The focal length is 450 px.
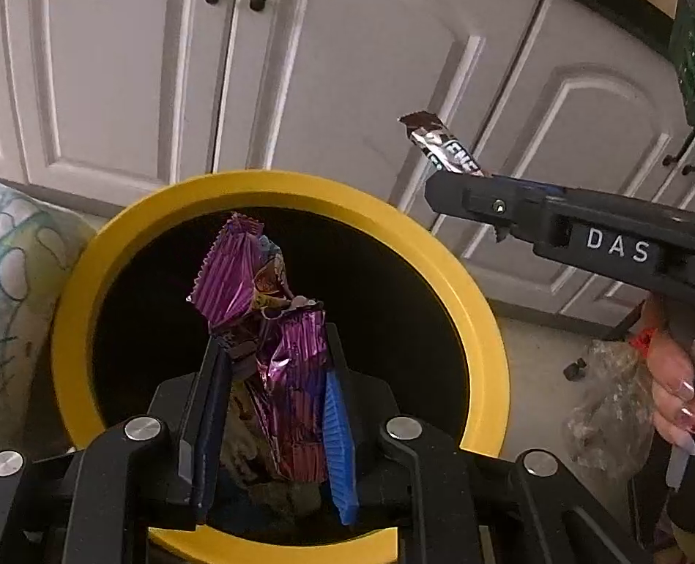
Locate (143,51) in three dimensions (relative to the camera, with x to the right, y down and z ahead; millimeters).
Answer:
(-290, -339, 550)

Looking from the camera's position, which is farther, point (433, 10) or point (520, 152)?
point (520, 152)

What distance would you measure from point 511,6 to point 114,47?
577 mm

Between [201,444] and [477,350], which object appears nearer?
[201,444]

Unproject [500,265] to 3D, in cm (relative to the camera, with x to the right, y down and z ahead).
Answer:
(30.9, -2.7, 87.2)

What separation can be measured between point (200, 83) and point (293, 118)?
0.15 metres

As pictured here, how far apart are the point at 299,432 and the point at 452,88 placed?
59.8 centimetres

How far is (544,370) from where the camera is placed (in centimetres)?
98.9

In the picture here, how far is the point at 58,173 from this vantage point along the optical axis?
2.385ft

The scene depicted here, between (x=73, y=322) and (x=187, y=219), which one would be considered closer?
(x=73, y=322)

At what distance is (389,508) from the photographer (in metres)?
0.07

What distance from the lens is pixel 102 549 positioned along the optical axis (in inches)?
1.78

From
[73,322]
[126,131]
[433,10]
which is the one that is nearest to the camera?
[73,322]

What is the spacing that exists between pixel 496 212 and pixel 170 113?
62.0cm

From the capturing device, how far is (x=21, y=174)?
727mm

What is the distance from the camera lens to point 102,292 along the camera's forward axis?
232mm

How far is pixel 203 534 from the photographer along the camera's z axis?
167mm

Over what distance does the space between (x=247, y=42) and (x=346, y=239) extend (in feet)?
1.24

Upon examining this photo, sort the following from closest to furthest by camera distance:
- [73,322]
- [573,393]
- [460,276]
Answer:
[73,322]
[460,276]
[573,393]

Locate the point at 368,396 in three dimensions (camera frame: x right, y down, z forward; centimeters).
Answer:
(0.5, 2.4, 9.3)

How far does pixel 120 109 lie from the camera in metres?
0.62

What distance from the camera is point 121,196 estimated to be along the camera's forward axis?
769 mm

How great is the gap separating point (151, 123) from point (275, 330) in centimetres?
66.9
